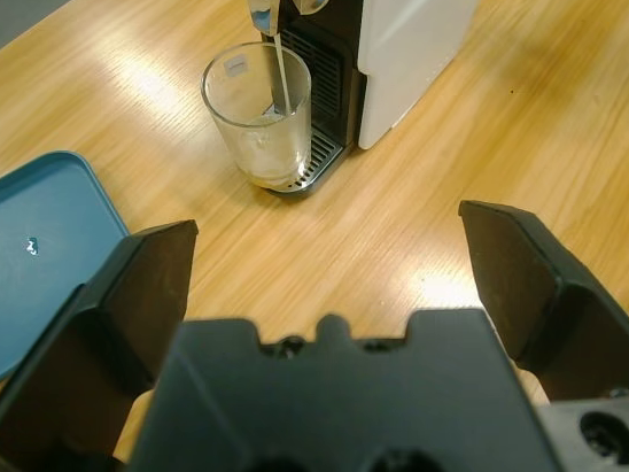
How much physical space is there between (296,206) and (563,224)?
0.801 ft

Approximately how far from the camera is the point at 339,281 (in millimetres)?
289

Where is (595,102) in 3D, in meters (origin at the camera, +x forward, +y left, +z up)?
(0.356, -0.300, 0.142)

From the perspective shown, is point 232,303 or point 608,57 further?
point 608,57

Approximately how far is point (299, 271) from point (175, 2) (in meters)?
0.371

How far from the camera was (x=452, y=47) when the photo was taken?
0.346 meters

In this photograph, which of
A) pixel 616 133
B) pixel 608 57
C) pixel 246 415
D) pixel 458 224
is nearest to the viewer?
pixel 246 415

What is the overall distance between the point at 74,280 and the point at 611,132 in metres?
0.529

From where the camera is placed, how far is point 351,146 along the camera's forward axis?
32.1 cm

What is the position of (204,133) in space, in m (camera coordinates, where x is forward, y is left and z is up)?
(0.347, 0.110, 0.102)

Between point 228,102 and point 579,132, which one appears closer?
point 228,102

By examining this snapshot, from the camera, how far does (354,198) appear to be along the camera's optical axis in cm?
31.8

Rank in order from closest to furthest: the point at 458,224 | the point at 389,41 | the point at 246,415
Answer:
the point at 246,415 < the point at 389,41 < the point at 458,224

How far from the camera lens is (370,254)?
0.977 ft

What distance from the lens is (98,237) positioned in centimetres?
30.4

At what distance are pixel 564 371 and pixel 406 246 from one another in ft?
0.745

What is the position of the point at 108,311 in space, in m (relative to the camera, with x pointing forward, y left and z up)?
(0.073, 0.044, -0.016)

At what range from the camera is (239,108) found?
11.08 inches

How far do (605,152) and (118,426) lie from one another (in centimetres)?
44.1

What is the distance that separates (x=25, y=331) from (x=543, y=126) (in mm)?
508

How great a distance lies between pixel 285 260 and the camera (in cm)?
29.6

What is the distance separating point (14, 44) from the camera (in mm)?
401

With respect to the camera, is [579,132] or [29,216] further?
[579,132]
